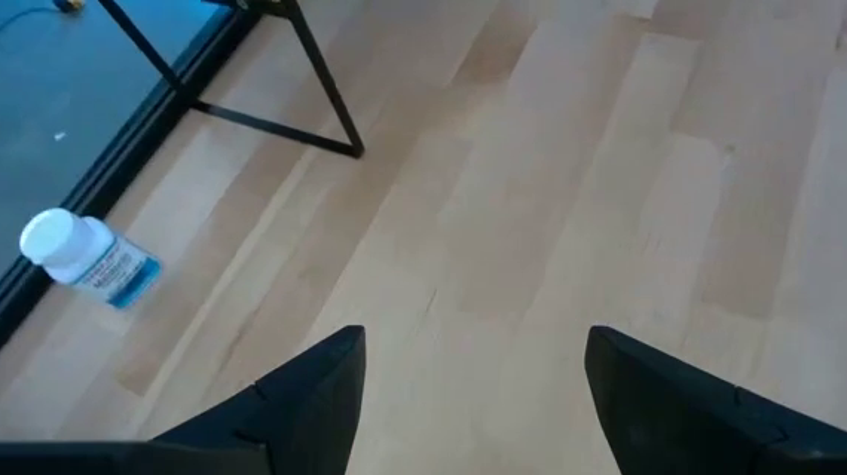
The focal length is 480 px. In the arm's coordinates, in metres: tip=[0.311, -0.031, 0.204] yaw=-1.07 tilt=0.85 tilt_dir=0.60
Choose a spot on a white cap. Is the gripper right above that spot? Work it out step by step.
White cap: pixel (58, 235)
Spot straight below the gripper: (489, 464)
Gap right in the image ~ -0.285 m
Gap up in the image ~ 0.142 m
Image right, in the arm's axes = (cos(yaw), sin(yaw)) = (cos(-1.07), sin(-1.07)) = (0.480, -0.877)
Image up, in the arm's axes = (-sin(yaw), cos(yaw)) = (0.877, 0.480)
Move = gap right * image right + gap up * image up = -0.285 * (0.480, -0.877) + 0.142 * (0.877, 0.480) = (-0.012, 0.318) m
Goal = tip + move = (0.311, -0.031) + (-0.012, 0.318) = (0.299, 0.287) m
Distance to move = sqrt((-0.012)**2 + 0.318**2) = 0.318 m
Lined up (within 0.02 m)? 0.318 >= 0.02, so no
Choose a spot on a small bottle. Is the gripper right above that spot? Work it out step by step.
Small bottle: pixel (85, 254)
Spot straight below the gripper: (489, 464)
Gap right in the image ~ -0.277 m
Gap up in the image ~ 0.136 m
Image right, in the arm's axes = (cos(yaw), sin(yaw)) = (cos(-1.07), sin(-1.07)) = (0.480, -0.877)
Image up, in the arm's axes = (-sin(yaw), cos(yaw)) = (0.877, 0.480)
Move = gap right * image right + gap up * image up = -0.277 * (0.480, -0.877) + 0.136 * (0.877, 0.480) = (-0.014, 0.308) m
Goal = tip + move = (0.311, -0.031) + (-0.014, 0.308) = (0.297, 0.277) m
Distance to move = sqrt((-0.014)**2 + 0.308**2) = 0.308 m
Lined up (within 0.02 m)? 0.308 >= 0.02, so no
